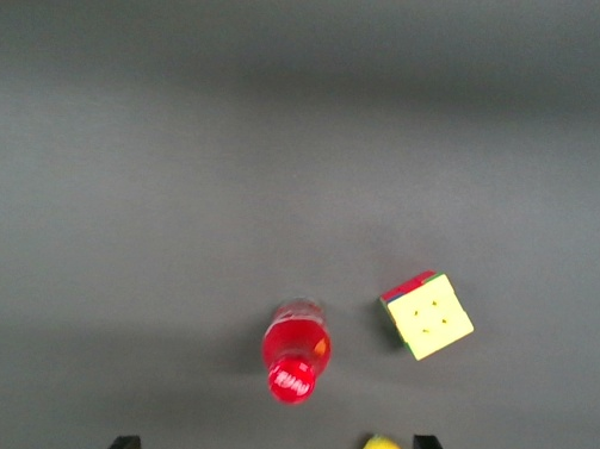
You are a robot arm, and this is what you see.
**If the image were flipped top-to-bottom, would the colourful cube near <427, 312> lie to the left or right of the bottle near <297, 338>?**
right

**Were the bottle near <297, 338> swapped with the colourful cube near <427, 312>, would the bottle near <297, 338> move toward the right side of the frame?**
yes

